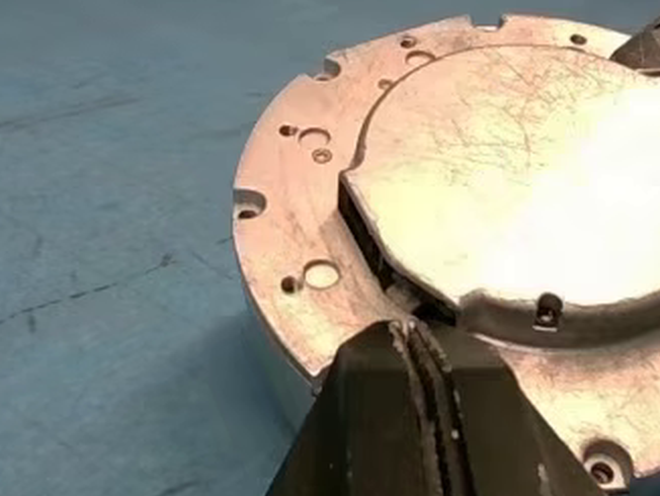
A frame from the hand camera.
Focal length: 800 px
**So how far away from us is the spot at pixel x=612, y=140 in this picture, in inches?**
4.9 in

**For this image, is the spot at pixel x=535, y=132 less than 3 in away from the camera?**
No

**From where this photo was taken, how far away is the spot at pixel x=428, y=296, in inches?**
4.4 in

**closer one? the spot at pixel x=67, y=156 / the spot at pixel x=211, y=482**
The spot at pixel x=211, y=482

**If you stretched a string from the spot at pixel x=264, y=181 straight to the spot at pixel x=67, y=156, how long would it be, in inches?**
4.1 in

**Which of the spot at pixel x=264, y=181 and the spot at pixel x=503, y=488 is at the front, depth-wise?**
The spot at pixel x=503, y=488

